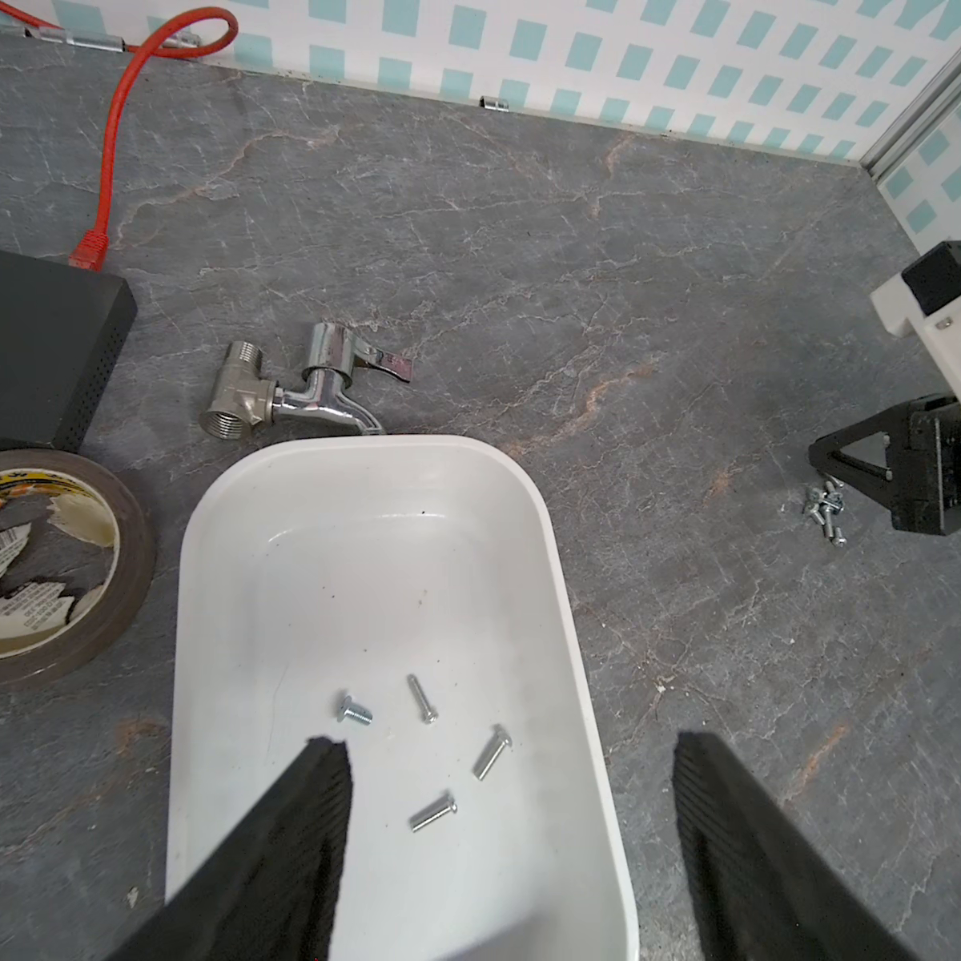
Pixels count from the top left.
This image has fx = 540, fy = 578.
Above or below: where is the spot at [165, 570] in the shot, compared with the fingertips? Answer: above
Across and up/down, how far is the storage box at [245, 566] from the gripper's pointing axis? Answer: 13 centimetres to the left; 8 centimetres down
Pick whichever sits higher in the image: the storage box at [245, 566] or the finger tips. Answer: the storage box at [245, 566]
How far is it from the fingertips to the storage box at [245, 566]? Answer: 22 centimetres
